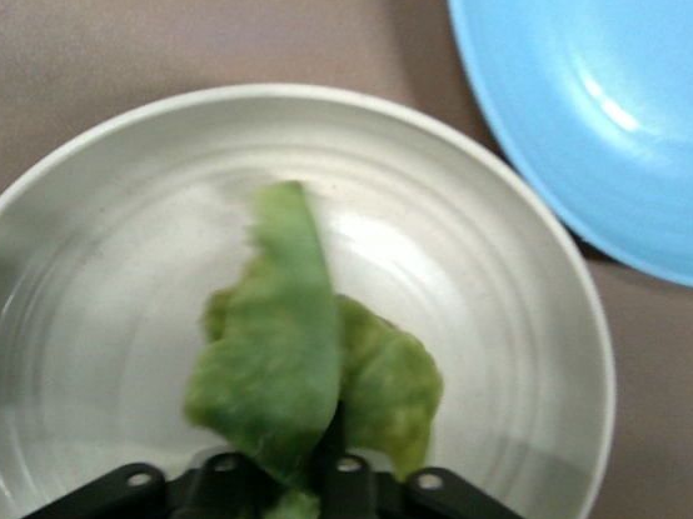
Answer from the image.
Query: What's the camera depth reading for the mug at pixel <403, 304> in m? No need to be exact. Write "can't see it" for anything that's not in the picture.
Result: can't see it
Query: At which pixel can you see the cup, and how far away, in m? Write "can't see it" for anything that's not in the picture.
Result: can't see it
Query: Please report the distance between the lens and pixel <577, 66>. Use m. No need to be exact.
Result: approx. 0.14 meters
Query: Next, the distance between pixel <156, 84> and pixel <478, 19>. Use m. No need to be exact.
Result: approx. 0.09 meters
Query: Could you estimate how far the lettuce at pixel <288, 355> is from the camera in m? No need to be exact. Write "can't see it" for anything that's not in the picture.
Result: approx. 0.12 meters
